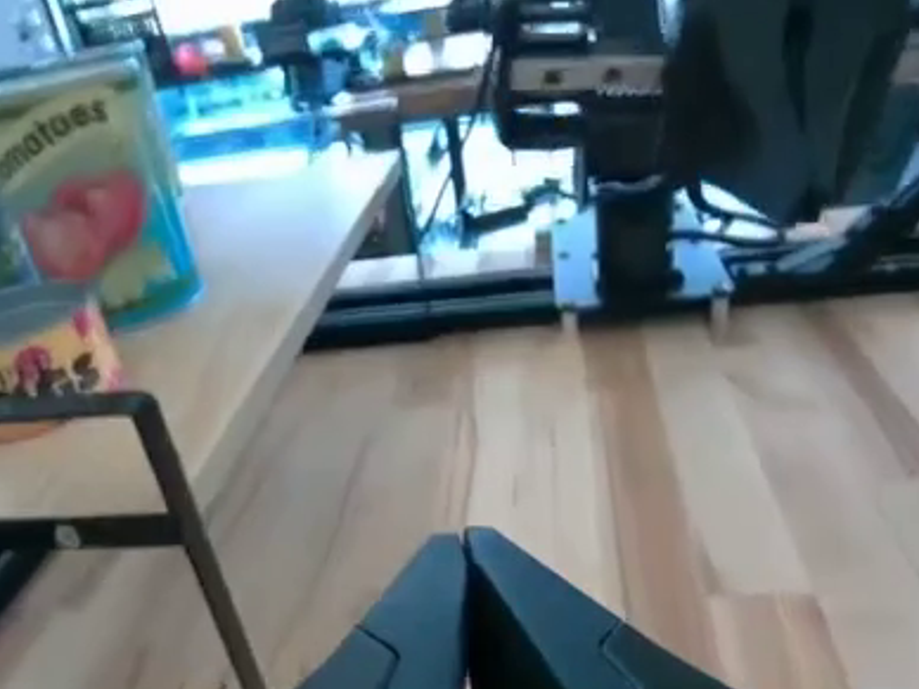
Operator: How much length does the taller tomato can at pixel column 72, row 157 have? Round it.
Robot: Roughly 10cm at its longest.
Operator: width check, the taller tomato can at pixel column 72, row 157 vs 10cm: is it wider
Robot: no
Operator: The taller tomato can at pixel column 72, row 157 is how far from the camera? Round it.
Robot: I'd estimate 28cm.
